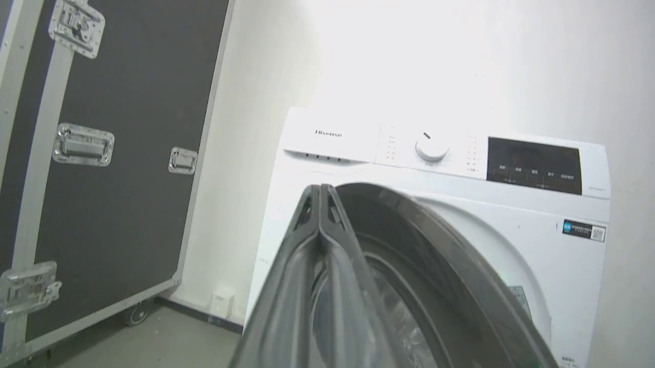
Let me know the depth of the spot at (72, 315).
73.7 cm
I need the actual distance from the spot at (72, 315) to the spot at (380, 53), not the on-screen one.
133.0 cm
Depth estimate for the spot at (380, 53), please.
88.0 cm
